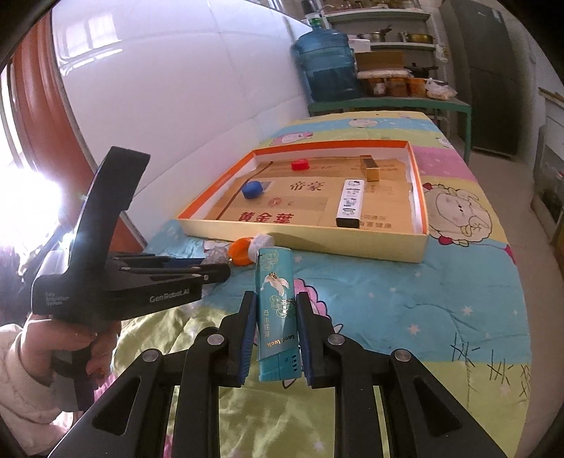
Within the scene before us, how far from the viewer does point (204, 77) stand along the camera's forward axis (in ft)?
1.281

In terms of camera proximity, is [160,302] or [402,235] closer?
[160,302]

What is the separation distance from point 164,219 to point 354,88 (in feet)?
3.275

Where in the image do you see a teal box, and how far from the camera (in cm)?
(276, 310), 11.2 cm

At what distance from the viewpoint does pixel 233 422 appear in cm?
11.0

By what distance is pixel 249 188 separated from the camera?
313 millimetres

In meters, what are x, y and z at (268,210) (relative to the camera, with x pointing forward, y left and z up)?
(0.284, 0.012, 0.040)

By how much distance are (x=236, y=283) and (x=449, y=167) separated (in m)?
0.359

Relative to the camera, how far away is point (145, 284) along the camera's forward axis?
0.110 m

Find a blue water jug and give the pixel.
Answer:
(328, 69)

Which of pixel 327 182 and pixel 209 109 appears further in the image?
pixel 209 109

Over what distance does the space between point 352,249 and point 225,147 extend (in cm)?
43.6

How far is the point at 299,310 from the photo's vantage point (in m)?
0.102

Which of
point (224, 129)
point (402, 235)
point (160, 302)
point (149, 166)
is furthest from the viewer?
point (224, 129)

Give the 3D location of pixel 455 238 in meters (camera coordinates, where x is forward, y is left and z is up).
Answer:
(0.165, -0.178, 0.003)

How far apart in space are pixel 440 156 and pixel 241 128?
487 millimetres

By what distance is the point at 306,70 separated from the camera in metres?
0.833

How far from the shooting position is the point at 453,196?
0.679ft

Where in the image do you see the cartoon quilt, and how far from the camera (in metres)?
[405, 303], 0.142 metres

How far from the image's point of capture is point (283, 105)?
28.30 inches
